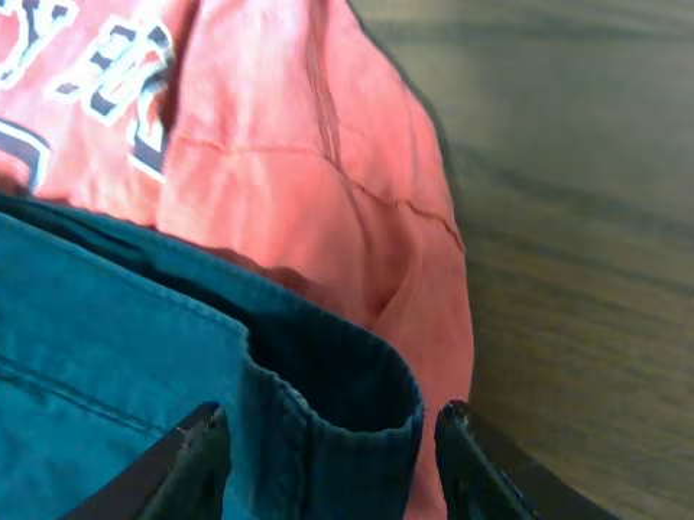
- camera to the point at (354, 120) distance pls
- The distance from the camera to the point at (354, 120) is 15.0 cm.
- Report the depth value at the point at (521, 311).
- The distance between the lens and the point at (521, 311) is 15.7 cm.
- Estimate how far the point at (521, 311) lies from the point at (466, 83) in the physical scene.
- The distance of the point at (466, 83) from the point at (521, 311) is about 8.8 cm.
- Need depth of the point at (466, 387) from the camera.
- The range from the camera to the point at (466, 387) is 13.5 cm.
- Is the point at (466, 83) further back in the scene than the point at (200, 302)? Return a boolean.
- True
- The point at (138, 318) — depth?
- Looking through the camera, the point at (138, 318) is about 13.1 cm away.
